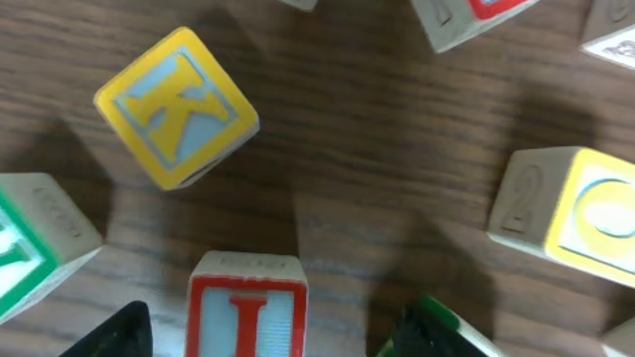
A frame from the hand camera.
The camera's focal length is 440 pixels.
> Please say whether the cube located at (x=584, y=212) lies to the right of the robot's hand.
Yes
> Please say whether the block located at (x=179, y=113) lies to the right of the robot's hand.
No
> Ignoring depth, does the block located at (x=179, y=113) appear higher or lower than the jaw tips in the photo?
In the photo, the block located at (x=179, y=113) appears higher than the jaw tips.
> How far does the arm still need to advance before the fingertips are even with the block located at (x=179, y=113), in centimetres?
I'd say 3 centimetres.
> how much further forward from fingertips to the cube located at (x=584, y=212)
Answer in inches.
1 inch from the fingertips.
